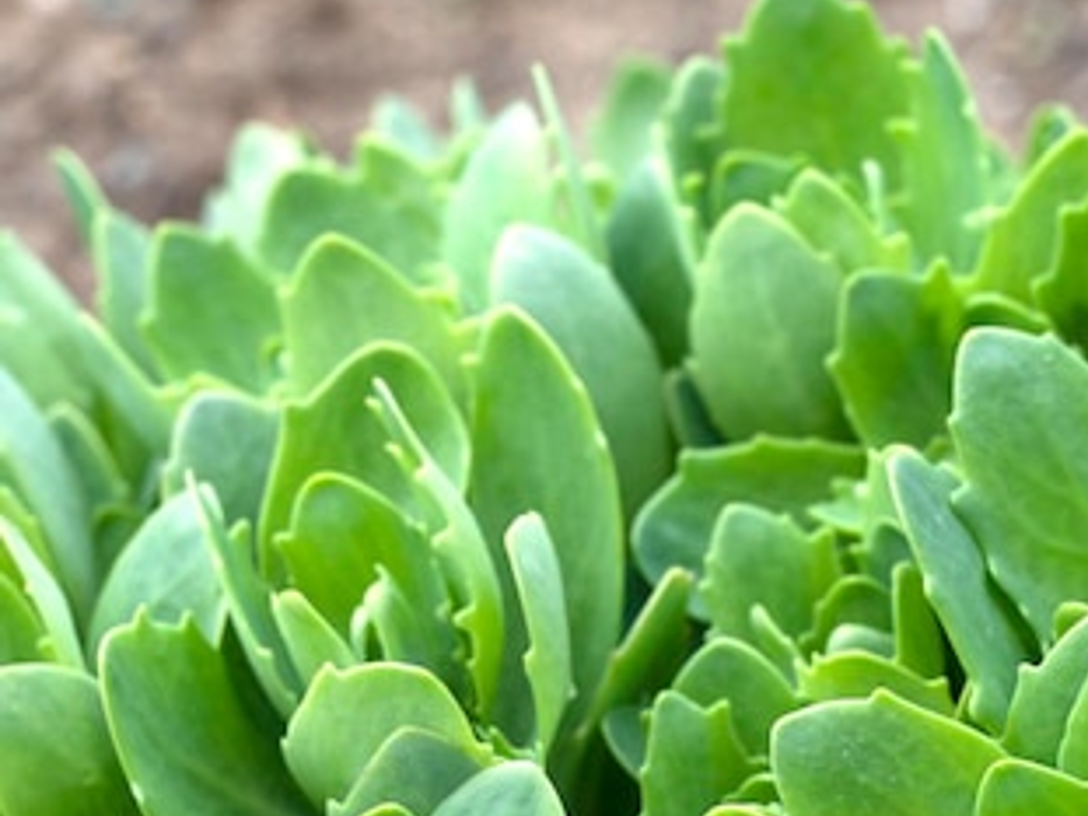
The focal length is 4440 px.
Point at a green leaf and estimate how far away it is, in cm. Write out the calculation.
Pixel: (550, 485)
Opposite edges: (512, 309), (589, 691)
Size in pixels = sqrt((589 - 512)**2 + (691 - 309)**2) = 390 px
Actual size ~ 6.1 cm
Depth = focal length * actual size / size in pixels = 4440 * 6.1 / 390 = 69.4 cm
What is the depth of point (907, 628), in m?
0.671
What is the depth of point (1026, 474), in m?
0.652
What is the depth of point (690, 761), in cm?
65.9
